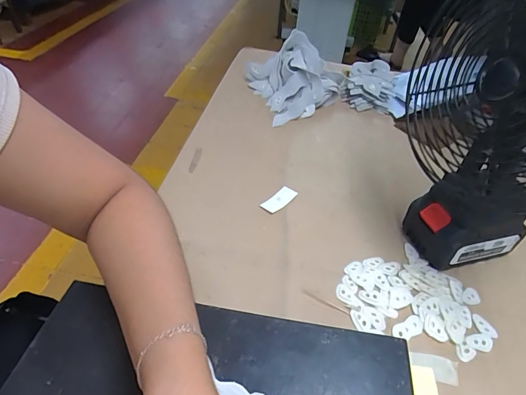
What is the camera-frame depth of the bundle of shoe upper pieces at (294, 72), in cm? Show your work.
Edges: (272, 126), (340, 73)
Physical size across the line of sight: about 15.8 cm
Size in pixels = sqrt((340 - 272)^2 + (126 - 73)^2) = 86 px
Focal length: about 360 px
Distance from the camera = focal length * physical size / size in pixels = 360 * 15.8 / 86 = 66.1 cm
